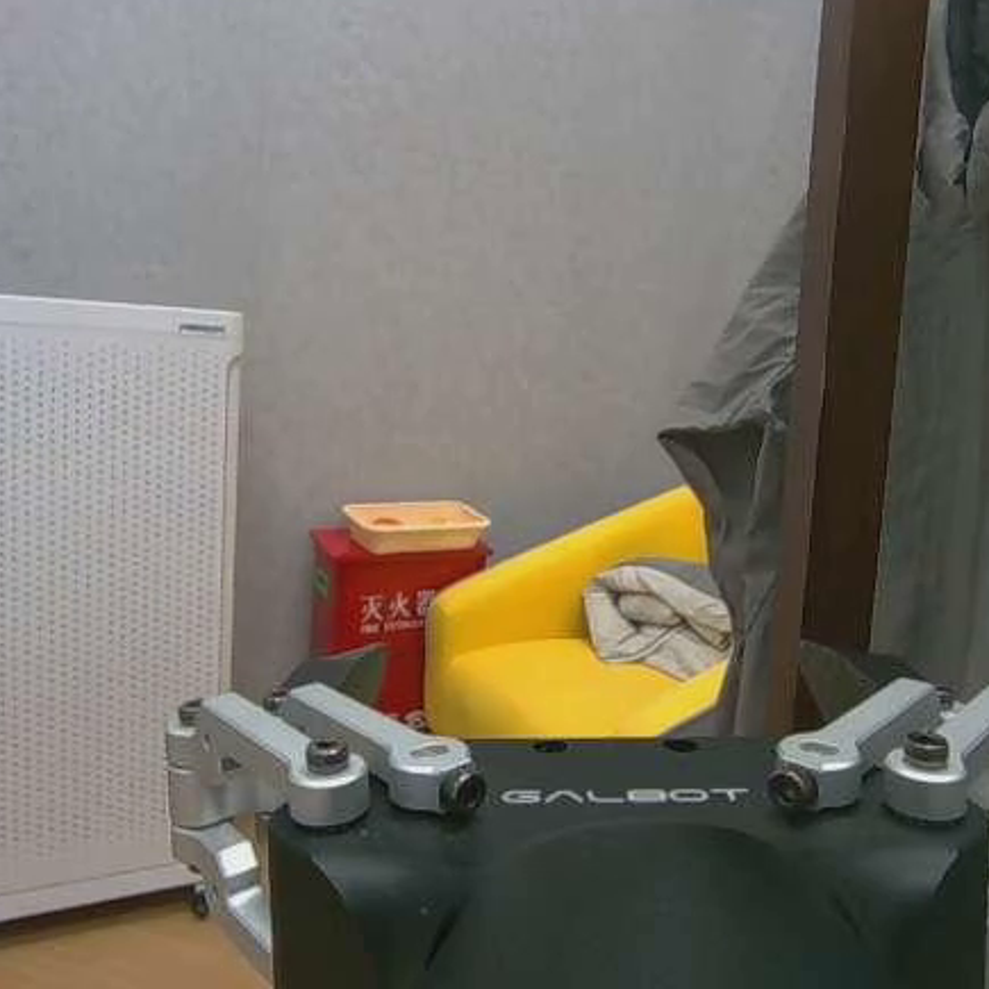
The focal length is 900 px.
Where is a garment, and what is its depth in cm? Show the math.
Location: (653, 612)
Edges: (658, 560), (658, 669)
Span in pixels = 669 − 560 = 109 px
Physical span ≈ 23.7 cm
Distance = focal length × physical span / span in pixels = 900 × 23.7 / 109 = 195.7 cm
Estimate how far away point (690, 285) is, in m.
2.307
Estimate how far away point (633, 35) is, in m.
2.127
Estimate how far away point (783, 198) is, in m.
2.390
